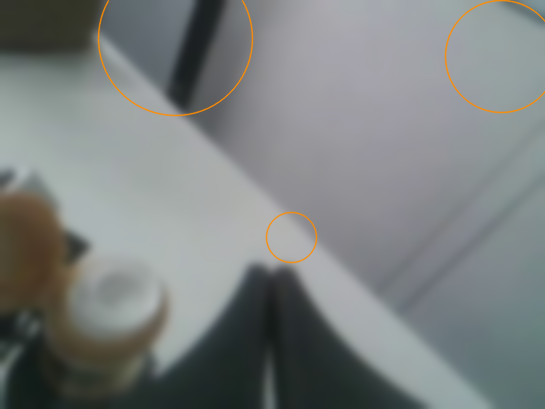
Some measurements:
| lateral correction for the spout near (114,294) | 0.052 m left. |
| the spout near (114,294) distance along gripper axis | 0.019 m. |
